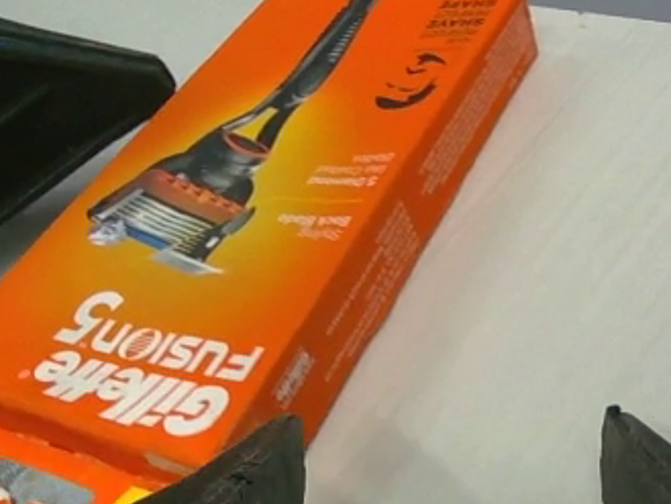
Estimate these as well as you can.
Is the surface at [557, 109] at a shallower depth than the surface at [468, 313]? No
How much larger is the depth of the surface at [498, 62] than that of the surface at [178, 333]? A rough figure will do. 5 centimeters
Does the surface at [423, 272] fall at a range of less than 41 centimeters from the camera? Yes
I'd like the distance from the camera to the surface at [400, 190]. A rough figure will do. 20 centimeters
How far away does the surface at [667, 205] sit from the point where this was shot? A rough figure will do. 19 centimeters
